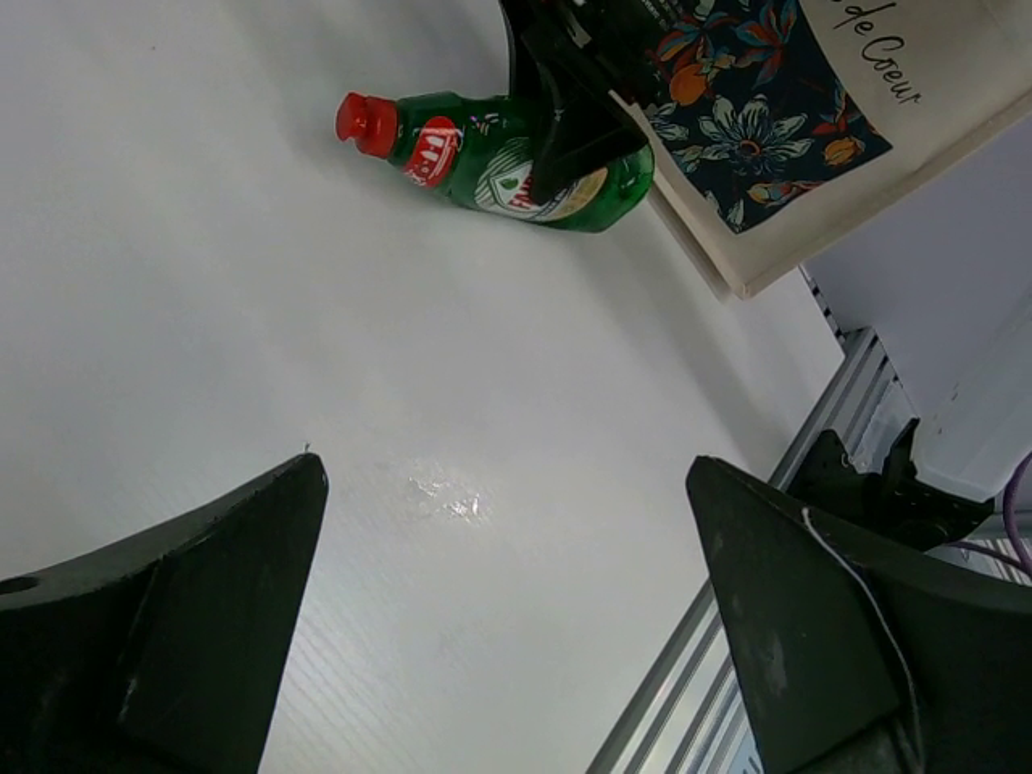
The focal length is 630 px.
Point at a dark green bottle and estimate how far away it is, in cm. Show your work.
Position in the image: (468, 149)
Edge pixels: (480, 208), (506, 97)
Span in pixels = sqrt((506 - 480)**2 + (208 - 97)**2) = 114 px
Actual span ~ 6.6 cm
Depth = focal length * actual span / span in pixels = 630 * 6.6 / 114 = 36.5 cm
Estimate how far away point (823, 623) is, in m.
0.086
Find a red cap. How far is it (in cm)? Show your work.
Position in the image: (366, 120)
Edge pixels: (338, 117), (396, 131)
Span in pixels = sqrt((396 - 338)**2 + (131 - 117)**2) = 60 px
Actual span ~ 3.1 cm
Depth = focal length * actual span / span in pixels = 630 * 3.1 / 60 = 32.5 cm
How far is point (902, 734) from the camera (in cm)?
7.0
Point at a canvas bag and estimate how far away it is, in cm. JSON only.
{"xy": [855, 97], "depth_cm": 42.1}
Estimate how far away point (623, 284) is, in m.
0.503
